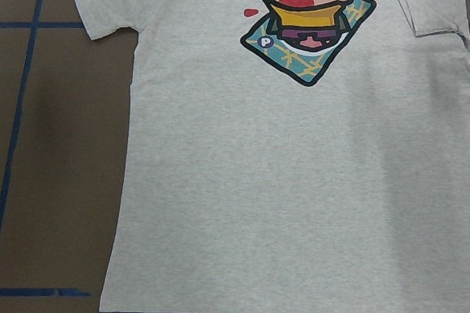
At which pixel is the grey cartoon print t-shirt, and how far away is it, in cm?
(300, 127), 83.3 cm
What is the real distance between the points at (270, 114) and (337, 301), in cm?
27.9
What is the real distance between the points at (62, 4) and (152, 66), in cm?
19.1
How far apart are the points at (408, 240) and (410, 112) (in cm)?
19.0
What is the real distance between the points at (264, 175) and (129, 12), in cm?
34.1
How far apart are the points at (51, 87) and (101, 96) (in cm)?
7.8
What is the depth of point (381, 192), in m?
0.803
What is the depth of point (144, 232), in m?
0.783
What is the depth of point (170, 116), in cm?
84.1
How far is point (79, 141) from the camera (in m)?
0.826
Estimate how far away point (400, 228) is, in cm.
78.5
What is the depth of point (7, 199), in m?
0.795
